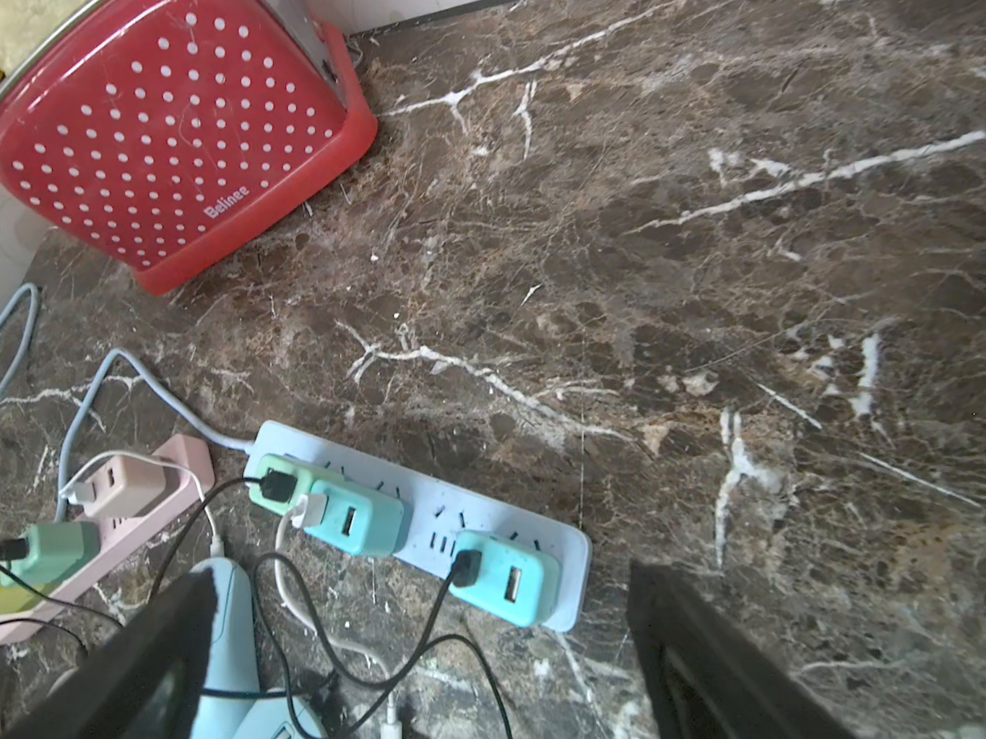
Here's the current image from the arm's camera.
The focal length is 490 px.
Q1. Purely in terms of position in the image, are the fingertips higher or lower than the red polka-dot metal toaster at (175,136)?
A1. lower

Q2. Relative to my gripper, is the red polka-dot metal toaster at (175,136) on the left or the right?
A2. left

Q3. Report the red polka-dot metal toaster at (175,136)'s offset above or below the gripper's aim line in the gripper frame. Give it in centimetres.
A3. up: 3.9 cm

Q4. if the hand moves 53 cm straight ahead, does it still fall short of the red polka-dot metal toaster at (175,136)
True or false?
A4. false

